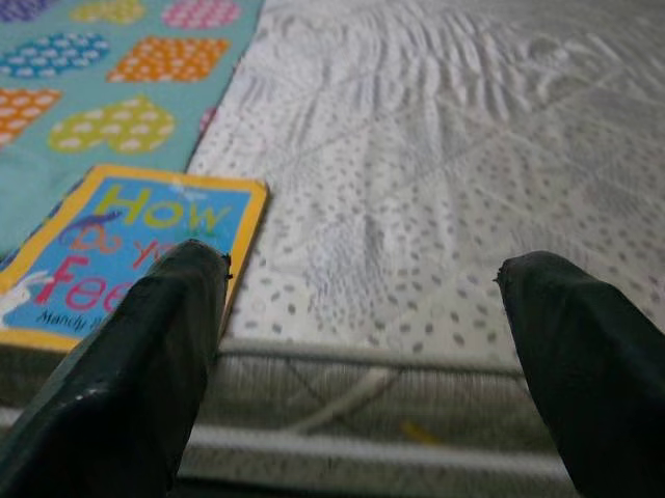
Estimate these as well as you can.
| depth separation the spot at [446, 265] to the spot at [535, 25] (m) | 0.346 |
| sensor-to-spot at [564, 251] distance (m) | 0.325 |
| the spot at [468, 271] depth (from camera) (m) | 0.310 |
